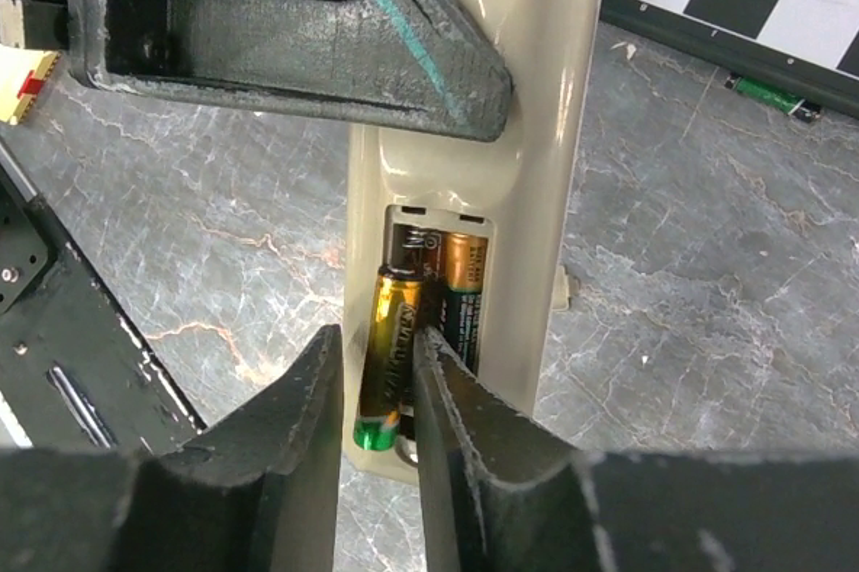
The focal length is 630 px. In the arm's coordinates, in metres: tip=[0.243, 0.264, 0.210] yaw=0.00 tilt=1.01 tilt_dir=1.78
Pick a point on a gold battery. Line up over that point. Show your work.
Gold battery: at (399, 285)
Going straight down, the gripper lands at: (379, 336)
Error right in the picture ≈ 0.008 m
Error up in the picture ≈ 0.012 m
Picture right, in the arm's axes = (cos(yaw), sin(yaw)) = (cos(0.00), sin(0.00)) = (1.000, 0.000)
Picture up, in the arm's axes = (-sin(yaw), cos(yaw)) = (0.000, 1.000)
Move = error right * picture right + error up * picture up = 0.008 * (1.000, 0.000) + 0.012 * (0.000, 1.000) = (0.008, 0.012) m
New position = tip + move = (0.243, 0.264) + (0.008, 0.012) = (0.251, 0.276) m
Distance to move = sqrt(0.008^2 + 0.012^2) = 0.014 m
Already lined up (within 0.02 m)? 0.014 < 0.02, so yes
